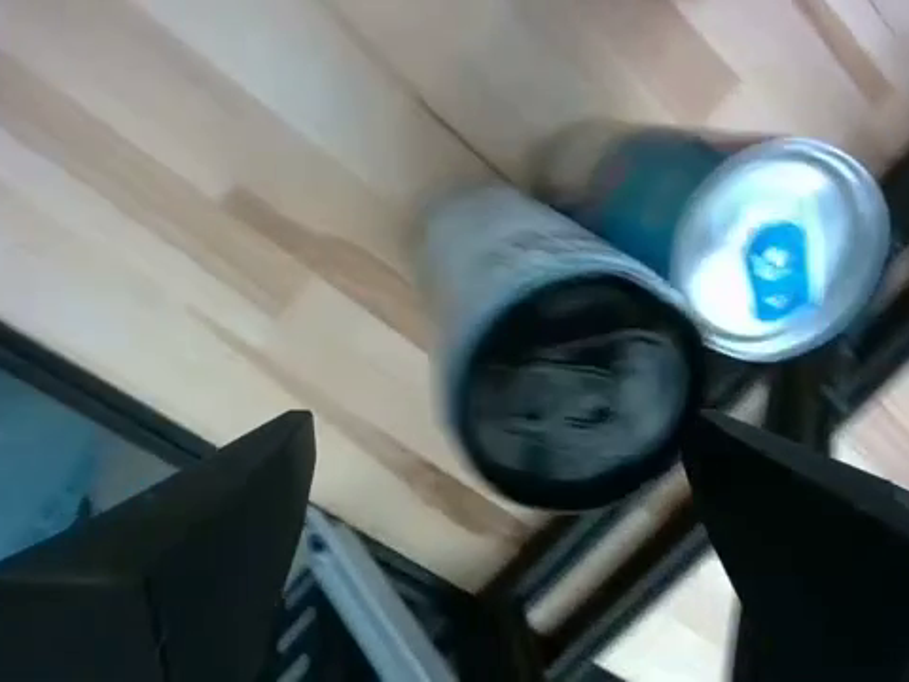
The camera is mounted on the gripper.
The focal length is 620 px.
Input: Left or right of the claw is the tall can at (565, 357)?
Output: Hmm, right.
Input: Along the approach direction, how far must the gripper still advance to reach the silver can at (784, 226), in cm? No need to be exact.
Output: About 5 cm along the axis.
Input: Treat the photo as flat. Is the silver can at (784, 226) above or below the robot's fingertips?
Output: The silver can at (784, 226) appears above the robot's fingertips in the photo.
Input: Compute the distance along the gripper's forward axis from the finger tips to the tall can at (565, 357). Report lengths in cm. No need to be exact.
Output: Estimated 2 cm.
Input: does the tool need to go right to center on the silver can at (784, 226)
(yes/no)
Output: Yes
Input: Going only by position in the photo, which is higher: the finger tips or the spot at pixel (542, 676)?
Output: In the photo, the finger tips appear higher than the spot at pixel (542, 676).
